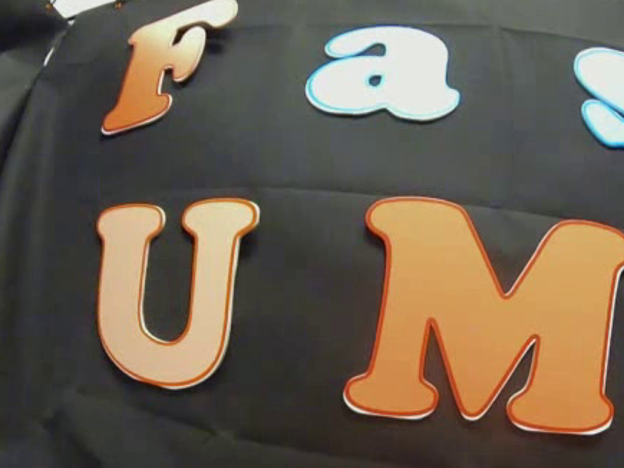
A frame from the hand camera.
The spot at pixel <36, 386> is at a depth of 662mm.
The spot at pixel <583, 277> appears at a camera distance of 532mm.
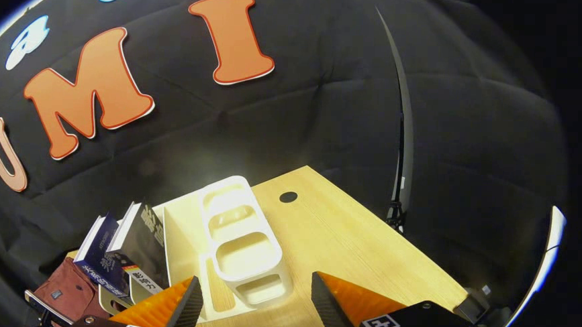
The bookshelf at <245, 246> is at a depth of 300mm.
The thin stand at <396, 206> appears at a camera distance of 912mm.
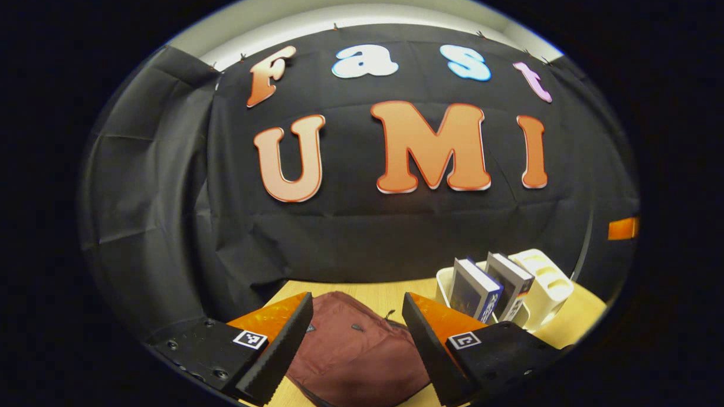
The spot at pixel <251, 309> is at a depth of 575mm.
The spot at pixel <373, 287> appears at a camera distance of 664mm.
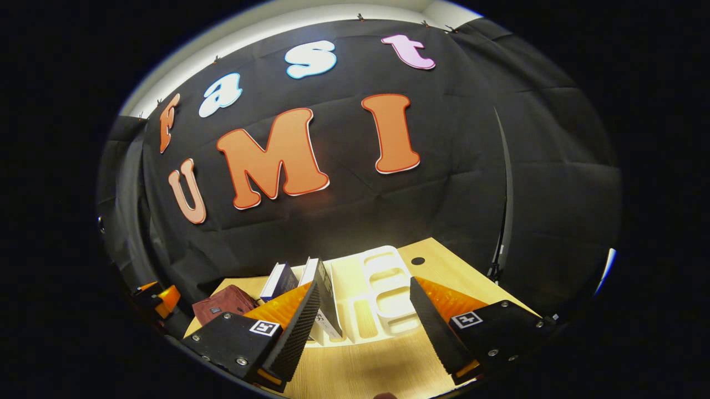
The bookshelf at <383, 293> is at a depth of 339mm.
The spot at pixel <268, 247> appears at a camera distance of 636mm.
